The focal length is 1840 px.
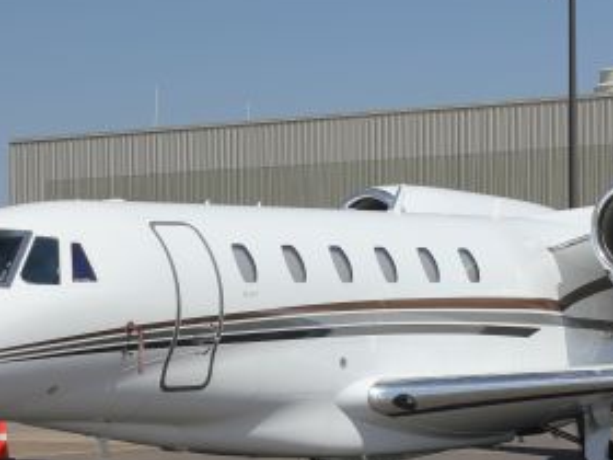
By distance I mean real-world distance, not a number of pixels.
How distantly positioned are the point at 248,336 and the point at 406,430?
6.95 feet

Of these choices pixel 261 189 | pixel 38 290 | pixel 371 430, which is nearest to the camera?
pixel 38 290

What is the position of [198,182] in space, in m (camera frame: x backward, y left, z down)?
(-56.09, 3.28, -1.42)

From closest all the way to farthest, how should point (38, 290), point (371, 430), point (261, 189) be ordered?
point (38, 290), point (371, 430), point (261, 189)

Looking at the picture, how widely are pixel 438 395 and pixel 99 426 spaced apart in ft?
10.6

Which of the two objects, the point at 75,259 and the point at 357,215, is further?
the point at 357,215

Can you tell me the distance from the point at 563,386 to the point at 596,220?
9.76 feet

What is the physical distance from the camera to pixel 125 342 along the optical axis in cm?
1473

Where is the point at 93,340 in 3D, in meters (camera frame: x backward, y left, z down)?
(-14.47, 1.67, 0.87)

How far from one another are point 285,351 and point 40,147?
1720 inches

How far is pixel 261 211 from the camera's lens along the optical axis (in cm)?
1708

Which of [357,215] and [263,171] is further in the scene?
[263,171]

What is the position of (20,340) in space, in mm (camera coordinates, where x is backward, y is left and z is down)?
(-13944, 2152, 834)

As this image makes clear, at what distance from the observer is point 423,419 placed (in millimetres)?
16945

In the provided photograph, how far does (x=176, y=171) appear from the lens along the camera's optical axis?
5663 centimetres

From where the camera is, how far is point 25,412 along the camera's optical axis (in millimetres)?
14279

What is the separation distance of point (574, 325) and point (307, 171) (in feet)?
115

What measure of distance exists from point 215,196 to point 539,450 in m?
31.9

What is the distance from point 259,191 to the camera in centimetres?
5483

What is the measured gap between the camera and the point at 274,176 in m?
54.8

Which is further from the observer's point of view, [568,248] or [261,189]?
[261,189]

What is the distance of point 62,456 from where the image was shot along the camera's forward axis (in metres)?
23.5

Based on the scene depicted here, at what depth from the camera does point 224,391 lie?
610 inches
